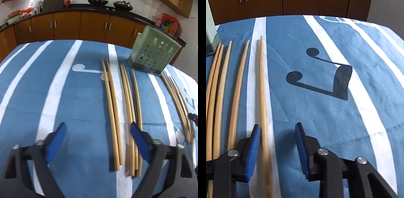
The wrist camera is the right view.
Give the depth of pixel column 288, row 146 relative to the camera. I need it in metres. 0.118 metres.
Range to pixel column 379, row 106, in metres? 0.159 metres.
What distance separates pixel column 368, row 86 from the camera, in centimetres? 17.8 centimetres.
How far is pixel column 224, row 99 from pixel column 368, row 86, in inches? 7.7 inches.
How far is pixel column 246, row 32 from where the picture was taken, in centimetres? 23.3 centimetres.
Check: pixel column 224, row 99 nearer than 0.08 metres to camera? No.
